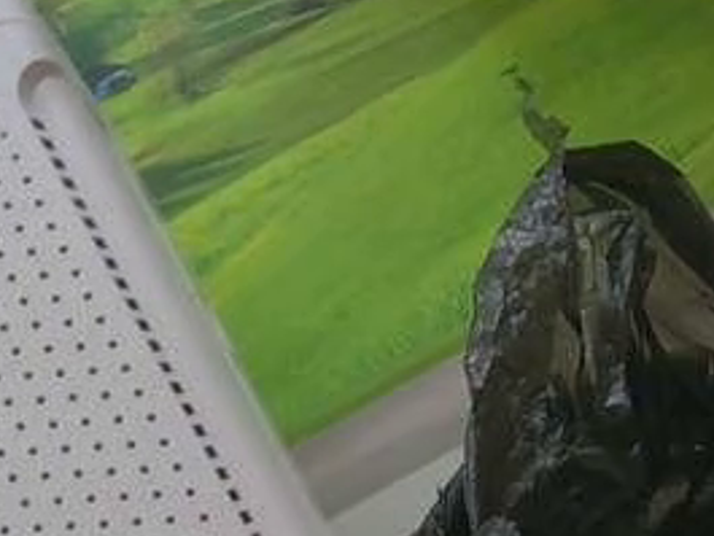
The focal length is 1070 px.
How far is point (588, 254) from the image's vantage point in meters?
0.25

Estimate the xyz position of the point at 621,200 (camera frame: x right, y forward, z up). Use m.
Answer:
(0.062, 0.257, 0.015)

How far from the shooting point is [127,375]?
603 mm

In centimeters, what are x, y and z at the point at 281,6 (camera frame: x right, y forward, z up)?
(-8.5, 123.3, 28.6)

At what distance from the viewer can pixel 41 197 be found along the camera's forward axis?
632mm

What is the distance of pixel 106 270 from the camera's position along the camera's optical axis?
620 millimetres

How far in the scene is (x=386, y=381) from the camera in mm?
1123

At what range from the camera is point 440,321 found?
1.14 m

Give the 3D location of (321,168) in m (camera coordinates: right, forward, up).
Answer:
(-0.039, 1.185, 0.105)

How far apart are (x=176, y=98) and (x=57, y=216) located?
606mm

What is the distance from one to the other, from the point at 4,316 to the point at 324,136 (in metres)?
0.63

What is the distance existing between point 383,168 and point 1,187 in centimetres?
59.9

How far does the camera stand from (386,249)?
3.802 feet

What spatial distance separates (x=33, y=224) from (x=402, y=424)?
0.57m

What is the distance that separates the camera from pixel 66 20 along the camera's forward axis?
123.8 cm

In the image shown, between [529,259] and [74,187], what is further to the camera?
[74,187]

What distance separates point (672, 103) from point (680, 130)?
31 millimetres

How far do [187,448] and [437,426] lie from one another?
21.74 inches

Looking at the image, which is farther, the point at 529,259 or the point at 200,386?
the point at 200,386

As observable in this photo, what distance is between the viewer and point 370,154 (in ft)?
3.89
